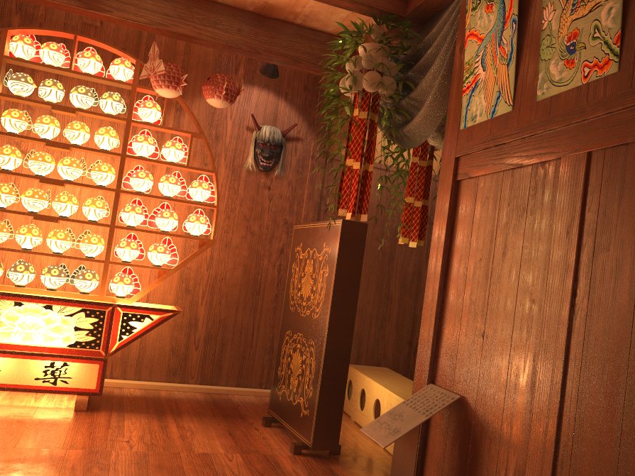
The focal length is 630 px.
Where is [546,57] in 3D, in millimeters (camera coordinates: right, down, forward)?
(766, -604, 2053)

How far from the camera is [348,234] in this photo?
10.8ft

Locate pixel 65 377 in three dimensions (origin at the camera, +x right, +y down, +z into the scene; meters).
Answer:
(-1.44, 0.80, 3.73)

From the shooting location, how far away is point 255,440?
11.4ft

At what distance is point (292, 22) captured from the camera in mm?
4081

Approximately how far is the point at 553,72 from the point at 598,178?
44 cm

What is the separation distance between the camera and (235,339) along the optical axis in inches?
188

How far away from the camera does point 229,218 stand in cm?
477

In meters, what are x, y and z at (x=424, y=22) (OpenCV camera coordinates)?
(0.59, -1.19, 3.45)

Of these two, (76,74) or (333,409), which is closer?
(333,409)

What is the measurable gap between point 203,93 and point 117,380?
2079mm

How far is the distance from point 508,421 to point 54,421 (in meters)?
2.47

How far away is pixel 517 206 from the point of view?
215cm

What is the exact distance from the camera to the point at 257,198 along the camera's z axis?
4.83m

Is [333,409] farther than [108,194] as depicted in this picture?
No

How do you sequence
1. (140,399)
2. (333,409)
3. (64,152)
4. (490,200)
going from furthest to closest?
(64,152), (140,399), (333,409), (490,200)

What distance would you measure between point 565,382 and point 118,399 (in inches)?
122

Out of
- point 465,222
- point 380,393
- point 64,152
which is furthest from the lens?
point 64,152

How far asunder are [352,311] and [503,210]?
4.14 feet

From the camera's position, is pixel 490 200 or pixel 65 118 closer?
pixel 490 200

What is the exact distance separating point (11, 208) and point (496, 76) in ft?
11.2

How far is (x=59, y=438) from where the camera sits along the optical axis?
10.3 ft

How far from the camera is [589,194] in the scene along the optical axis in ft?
5.90
